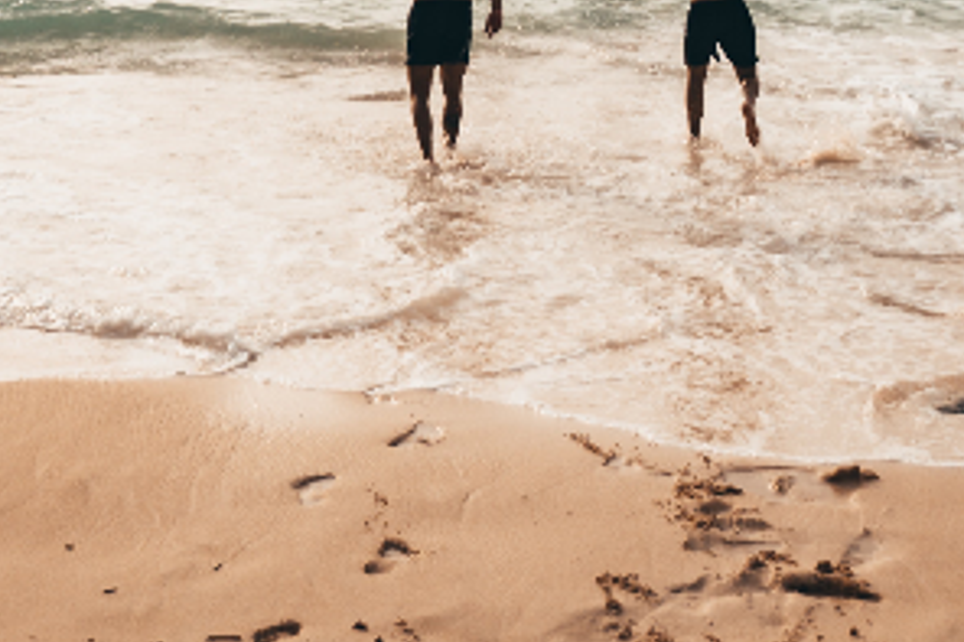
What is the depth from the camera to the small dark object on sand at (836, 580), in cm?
364.1
